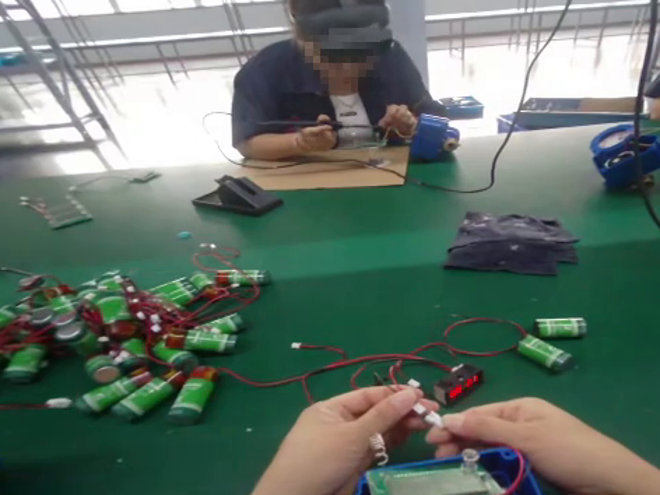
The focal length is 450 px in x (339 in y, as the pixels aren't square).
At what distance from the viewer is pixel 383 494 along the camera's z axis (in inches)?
8.46

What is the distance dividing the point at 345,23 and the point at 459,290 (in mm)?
697

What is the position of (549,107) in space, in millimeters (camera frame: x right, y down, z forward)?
(970, -824, 1906)

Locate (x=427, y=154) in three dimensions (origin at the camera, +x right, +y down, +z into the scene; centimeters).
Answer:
(20.9, -25.9, 94.8)

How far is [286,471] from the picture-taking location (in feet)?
0.849

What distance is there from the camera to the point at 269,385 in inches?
17.00

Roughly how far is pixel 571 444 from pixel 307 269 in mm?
463

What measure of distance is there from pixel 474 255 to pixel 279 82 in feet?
2.602

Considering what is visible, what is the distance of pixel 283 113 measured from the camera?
3.657ft

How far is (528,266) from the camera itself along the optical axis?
0.546m

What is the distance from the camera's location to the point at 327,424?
0.289 meters

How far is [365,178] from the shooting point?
36.27 inches

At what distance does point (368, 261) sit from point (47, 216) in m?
0.647

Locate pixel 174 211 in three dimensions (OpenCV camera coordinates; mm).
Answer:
(-284, -89, 924)

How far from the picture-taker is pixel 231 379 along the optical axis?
1.453 ft

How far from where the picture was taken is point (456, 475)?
0.224 metres
